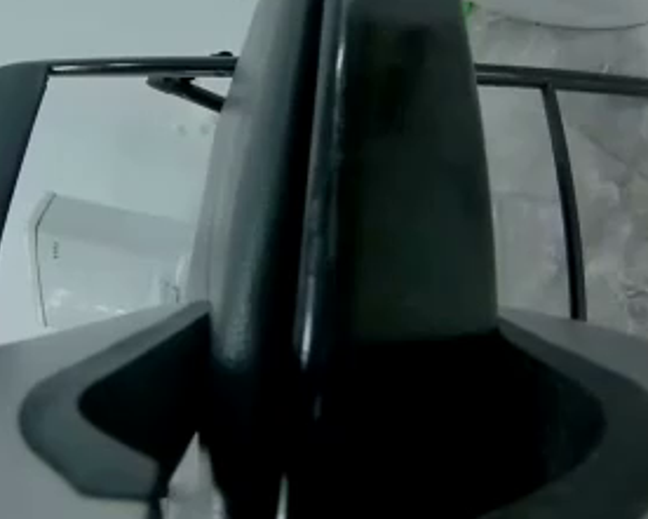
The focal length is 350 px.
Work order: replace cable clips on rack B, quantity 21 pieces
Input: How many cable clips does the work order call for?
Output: The work order calls for 21 pieces.
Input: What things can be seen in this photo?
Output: Dark gripper parts, thin black bars, a pale boxy object, a grey surface
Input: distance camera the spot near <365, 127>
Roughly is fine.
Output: 8 centimeters.
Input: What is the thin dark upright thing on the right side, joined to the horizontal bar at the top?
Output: A thin dark bar
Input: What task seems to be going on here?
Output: It isn't clear what task is going on, since dark parts close to the camera block most of the view.
